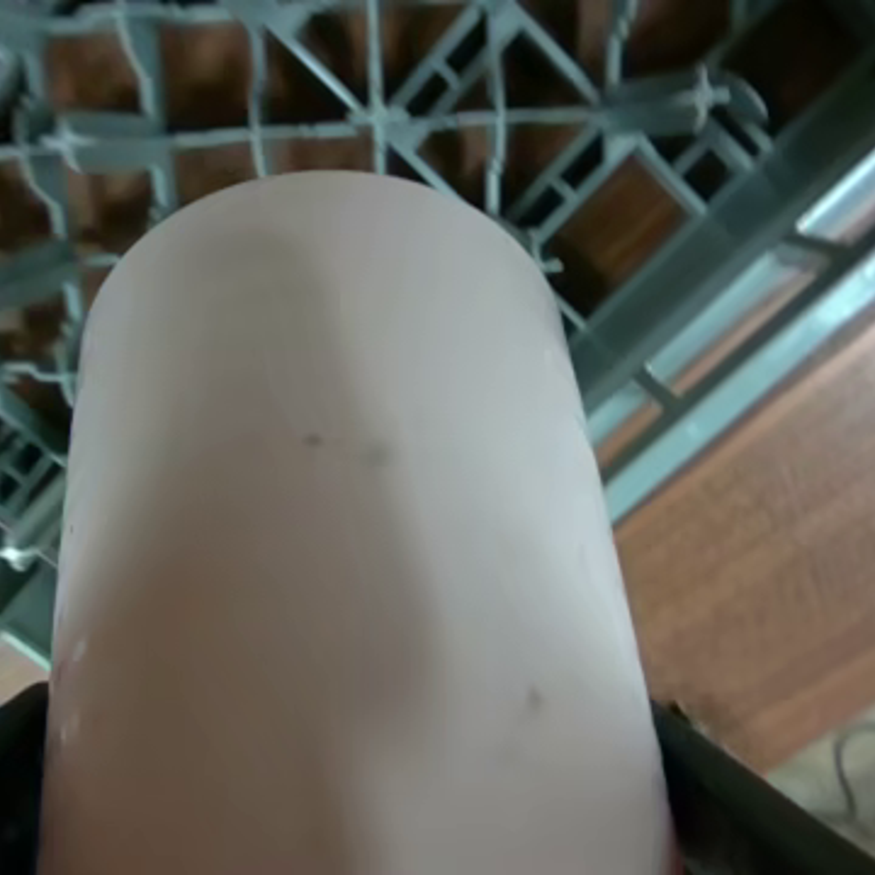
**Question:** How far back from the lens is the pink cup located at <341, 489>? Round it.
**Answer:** about 3 in

